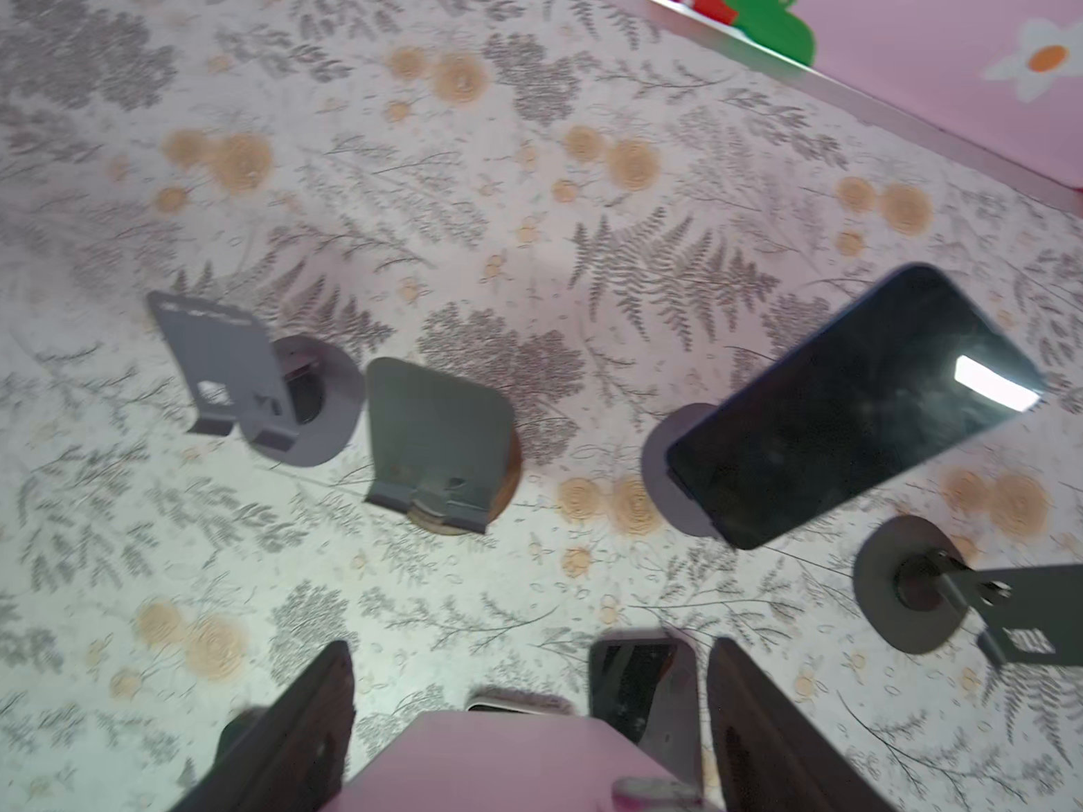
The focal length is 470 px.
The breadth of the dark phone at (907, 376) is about 0.069 m.
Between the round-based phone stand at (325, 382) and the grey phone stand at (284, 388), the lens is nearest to the grey phone stand.
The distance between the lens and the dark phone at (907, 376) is 0.198 m.
